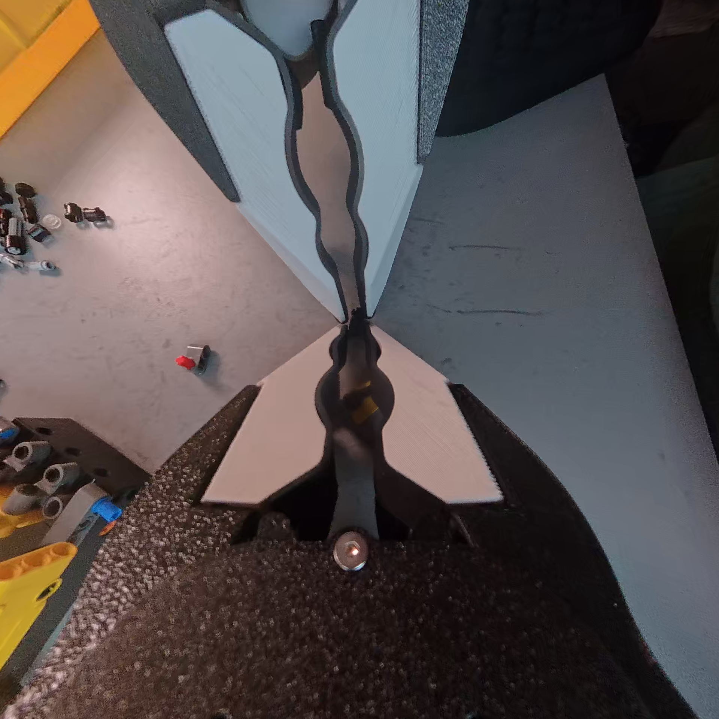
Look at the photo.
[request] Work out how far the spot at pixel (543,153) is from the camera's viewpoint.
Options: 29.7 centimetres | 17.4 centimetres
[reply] 17.4 centimetres
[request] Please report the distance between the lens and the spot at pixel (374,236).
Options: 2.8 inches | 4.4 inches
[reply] 4.4 inches
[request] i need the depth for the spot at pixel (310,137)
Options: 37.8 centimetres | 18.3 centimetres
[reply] 18.3 centimetres
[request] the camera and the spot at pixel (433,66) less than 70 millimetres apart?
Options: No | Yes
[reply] No
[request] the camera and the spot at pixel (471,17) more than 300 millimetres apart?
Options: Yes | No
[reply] No
